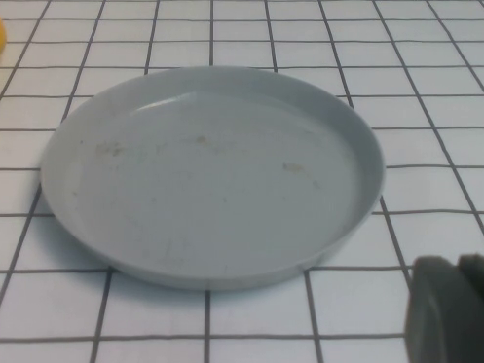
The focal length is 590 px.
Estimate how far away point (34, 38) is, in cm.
48.9
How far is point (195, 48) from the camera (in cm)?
48.1
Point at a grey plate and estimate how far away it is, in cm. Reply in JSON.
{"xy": [214, 169], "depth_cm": 35.9}
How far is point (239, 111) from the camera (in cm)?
40.8
